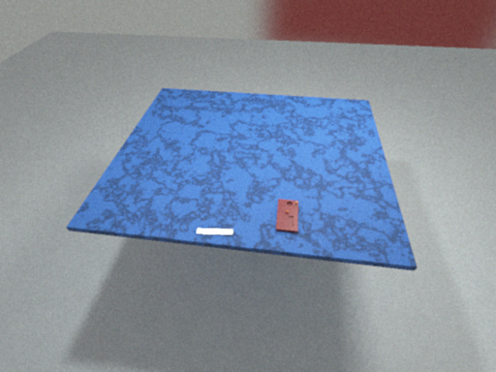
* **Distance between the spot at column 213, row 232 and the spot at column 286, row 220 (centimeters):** 29.7
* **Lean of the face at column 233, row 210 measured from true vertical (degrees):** 90
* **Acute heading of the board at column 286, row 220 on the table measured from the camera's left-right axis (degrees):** 82
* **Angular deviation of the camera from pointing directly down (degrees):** 43
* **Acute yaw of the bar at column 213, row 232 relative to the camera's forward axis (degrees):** 87
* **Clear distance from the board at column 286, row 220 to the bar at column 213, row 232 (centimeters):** 17.1
